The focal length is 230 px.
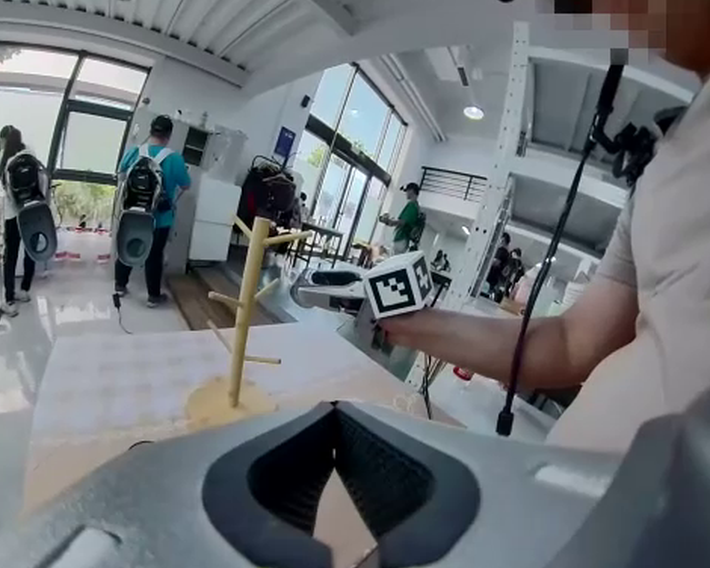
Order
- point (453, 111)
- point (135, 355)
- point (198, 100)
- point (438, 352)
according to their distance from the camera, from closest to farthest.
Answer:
point (438, 352) < point (135, 355) < point (198, 100) < point (453, 111)

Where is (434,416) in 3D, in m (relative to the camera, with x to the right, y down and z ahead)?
(0.204, 0.331, 0.513)

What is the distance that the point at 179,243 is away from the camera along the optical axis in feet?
7.360

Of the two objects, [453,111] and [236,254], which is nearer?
[236,254]

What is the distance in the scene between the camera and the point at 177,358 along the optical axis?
402 millimetres

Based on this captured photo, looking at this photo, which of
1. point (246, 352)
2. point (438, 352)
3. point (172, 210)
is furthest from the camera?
point (172, 210)

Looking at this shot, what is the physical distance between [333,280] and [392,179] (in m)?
5.789

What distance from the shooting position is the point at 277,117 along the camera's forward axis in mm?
2893

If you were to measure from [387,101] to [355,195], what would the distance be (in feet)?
7.692

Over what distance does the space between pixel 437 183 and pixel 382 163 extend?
1.446 meters

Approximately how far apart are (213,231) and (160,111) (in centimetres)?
163.3

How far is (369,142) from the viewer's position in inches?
185.63

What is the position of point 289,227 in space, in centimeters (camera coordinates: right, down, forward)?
(-104.5, -91.7, 351.6)

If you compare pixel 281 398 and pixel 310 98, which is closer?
pixel 281 398

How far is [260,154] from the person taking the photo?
2.942m

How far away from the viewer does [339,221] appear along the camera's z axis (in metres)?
4.916

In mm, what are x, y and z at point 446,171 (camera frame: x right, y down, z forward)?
(2273, -2780, 5186)

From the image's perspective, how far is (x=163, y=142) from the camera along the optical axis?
137.2 centimetres

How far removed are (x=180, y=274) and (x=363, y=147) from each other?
14.270 feet

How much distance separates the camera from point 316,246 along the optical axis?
4081mm

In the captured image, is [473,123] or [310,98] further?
[473,123]

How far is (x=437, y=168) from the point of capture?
534.4 cm

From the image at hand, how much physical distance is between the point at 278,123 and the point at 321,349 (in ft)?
11.990
